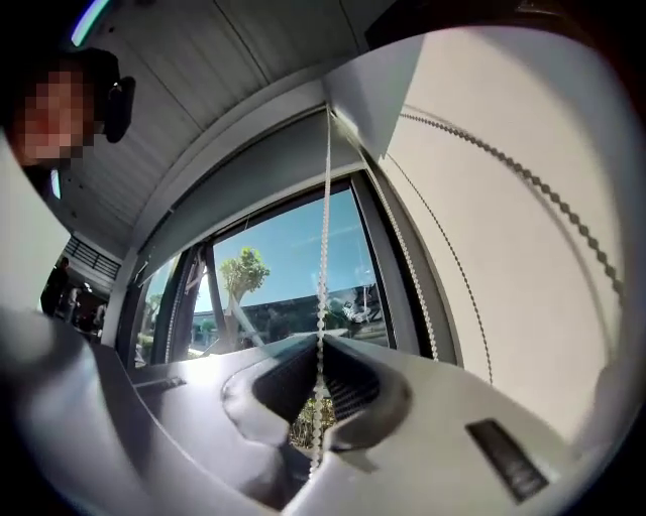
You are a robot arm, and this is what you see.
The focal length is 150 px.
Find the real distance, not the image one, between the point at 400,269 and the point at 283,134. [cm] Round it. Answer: Around 108 centimeters, point to point.
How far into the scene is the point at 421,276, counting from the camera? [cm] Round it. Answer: That's 20 centimeters.
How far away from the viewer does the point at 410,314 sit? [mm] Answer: 205 millimeters or so.
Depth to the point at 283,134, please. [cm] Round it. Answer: Somewhere near 81 centimeters.
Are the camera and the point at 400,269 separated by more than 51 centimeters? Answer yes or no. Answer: no
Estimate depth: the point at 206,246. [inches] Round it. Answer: Around 29 inches.
